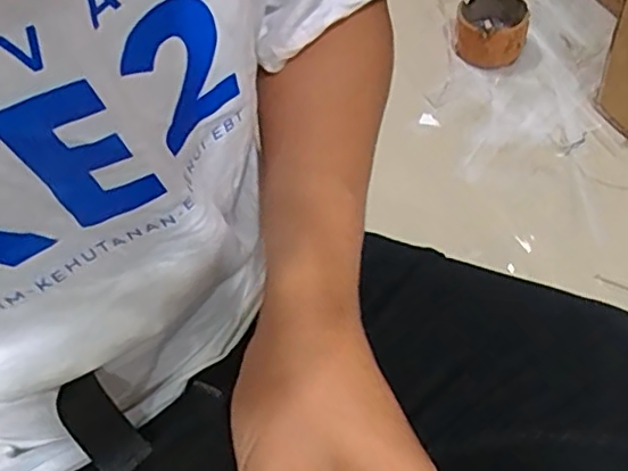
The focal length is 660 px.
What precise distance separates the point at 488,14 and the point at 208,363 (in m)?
0.568

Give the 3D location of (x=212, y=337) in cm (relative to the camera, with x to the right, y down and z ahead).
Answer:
(-6.1, 6.1, 39.9)

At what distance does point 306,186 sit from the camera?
0.304 m

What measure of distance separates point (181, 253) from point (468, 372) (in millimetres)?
226

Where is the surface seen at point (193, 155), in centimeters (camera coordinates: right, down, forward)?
(-5.4, -3.6, 30.5)

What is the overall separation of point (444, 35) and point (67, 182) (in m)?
0.627

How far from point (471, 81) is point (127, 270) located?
21.63 inches

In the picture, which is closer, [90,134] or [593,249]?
[90,134]

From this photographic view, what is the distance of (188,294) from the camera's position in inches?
13.03

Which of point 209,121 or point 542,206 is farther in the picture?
point 542,206

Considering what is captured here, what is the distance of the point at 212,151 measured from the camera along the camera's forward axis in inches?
12.66

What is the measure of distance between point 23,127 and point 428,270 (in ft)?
1.024

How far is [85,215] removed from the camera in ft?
0.920

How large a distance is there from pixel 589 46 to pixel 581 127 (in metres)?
0.131

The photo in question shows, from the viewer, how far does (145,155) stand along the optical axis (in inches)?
10.48

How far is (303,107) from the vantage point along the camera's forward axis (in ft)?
1.154

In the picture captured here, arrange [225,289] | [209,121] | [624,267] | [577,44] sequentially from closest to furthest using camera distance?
[209,121]
[225,289]
[624,267]
[577,44]

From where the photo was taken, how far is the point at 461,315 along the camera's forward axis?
462 mm

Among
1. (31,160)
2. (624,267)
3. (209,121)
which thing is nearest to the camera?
(31,160)

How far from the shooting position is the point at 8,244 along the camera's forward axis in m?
0.272

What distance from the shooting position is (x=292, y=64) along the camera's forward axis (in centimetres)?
37.2

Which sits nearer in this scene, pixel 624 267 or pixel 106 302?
pixel 106 302

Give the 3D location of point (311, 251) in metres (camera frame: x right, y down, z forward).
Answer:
(-0.001, 0.007, 0.275)
